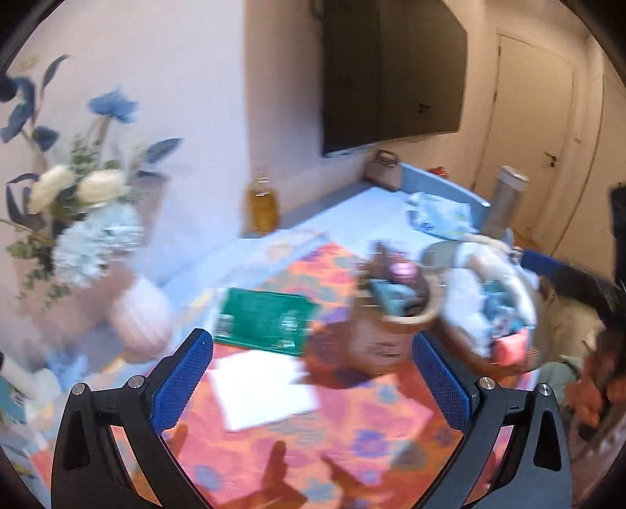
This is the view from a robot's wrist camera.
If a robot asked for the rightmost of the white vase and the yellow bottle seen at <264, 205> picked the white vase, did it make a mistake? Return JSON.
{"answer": "yes"}

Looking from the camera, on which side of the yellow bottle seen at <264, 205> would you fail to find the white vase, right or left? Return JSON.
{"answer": "right"}

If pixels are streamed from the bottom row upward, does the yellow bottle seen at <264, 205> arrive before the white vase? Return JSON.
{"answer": "no"}

